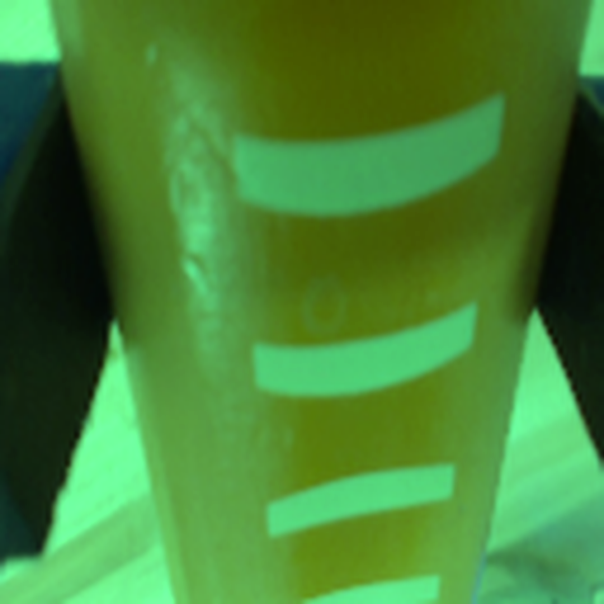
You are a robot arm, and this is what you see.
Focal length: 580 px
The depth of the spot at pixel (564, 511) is 41.5 cm.
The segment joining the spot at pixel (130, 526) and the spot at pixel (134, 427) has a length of 6.2 cm.
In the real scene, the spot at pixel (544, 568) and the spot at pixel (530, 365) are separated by 17.0 cm, point to point.
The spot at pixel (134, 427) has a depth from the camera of 31.0 cm.
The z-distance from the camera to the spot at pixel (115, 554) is 35.6 cm.
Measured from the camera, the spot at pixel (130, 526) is 34.6 cm away.
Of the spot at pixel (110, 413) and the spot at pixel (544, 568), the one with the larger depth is the spot at pixel (544, 568).
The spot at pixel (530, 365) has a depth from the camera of 33.9 cm.
